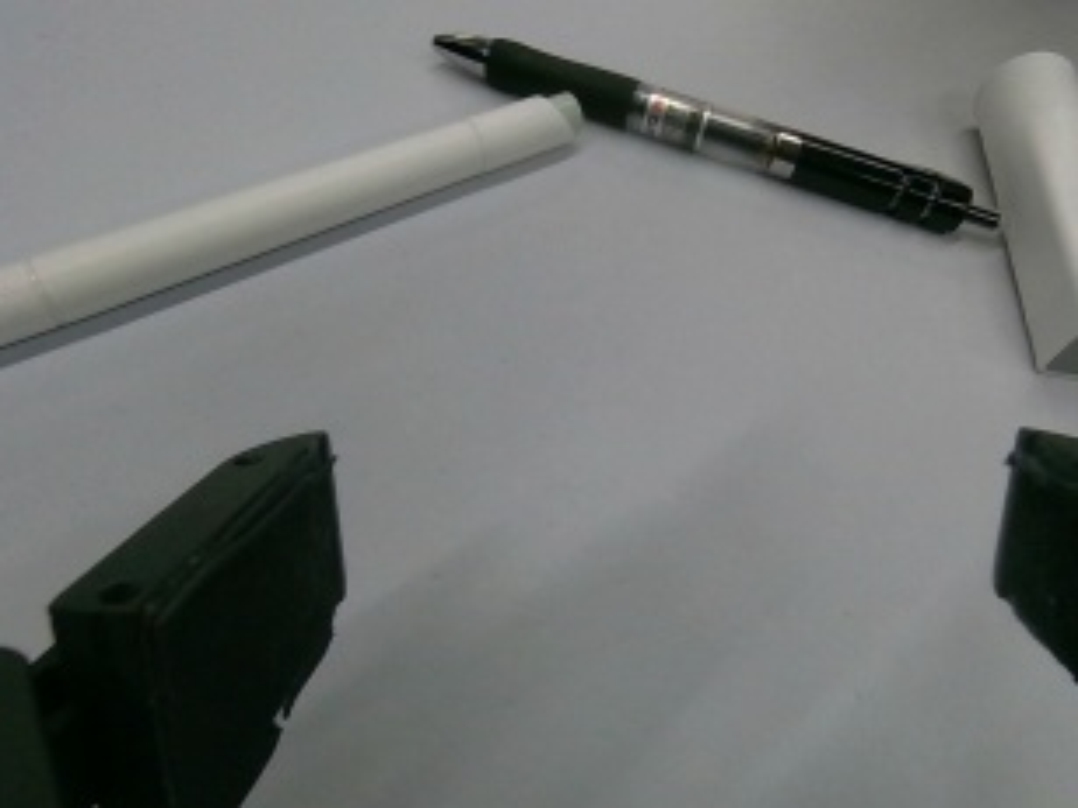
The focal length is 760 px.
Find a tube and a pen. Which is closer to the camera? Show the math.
Tube: at (215, 225), depth ≈ 14.8 cm
Pen: at (722, 134), depth ≈ 18.6 cm
Depths: 14.8 < 18.6
Closer to the camera: tube
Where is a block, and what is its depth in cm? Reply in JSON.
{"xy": [1072, 211], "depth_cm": 16.8}
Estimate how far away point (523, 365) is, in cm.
15.3
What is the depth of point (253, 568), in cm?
7.1
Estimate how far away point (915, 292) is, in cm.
17.8
